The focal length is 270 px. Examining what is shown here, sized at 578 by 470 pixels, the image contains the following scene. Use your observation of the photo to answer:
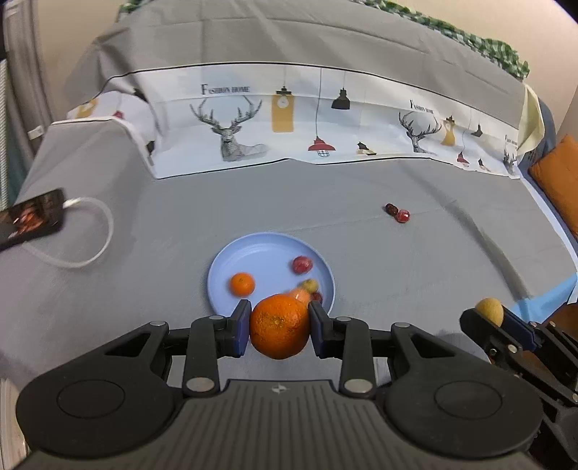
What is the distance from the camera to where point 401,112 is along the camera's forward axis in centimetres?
70.7

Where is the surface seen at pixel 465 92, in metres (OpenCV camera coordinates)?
(0.652, -0.524, 0.675)

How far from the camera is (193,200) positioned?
530mm

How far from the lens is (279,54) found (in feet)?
1.852

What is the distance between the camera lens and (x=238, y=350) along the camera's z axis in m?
0.098

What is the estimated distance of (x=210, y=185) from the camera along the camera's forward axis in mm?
567

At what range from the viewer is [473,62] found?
2.003 ft

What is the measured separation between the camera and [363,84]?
639 millimetres

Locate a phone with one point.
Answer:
(30, 218)

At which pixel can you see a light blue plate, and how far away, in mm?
(253,253), 456 mm

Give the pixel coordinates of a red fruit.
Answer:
(402, 216)

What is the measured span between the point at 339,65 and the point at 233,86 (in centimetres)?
29.0

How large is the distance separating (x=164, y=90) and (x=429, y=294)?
73.8cm

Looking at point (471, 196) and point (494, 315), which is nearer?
point (494, 315)

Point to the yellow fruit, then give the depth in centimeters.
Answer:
(490, 311), 14.3 centimeters

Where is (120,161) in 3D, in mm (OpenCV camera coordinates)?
(-291, -143, 407)

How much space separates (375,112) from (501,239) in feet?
1.726

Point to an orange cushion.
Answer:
(558, 180)

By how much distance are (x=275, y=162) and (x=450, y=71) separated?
688 millimetres

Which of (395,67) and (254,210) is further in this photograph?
(395,67)

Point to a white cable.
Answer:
[111, 224]

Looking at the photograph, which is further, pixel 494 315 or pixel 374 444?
pixel 494 315

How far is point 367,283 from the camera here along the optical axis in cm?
45.3
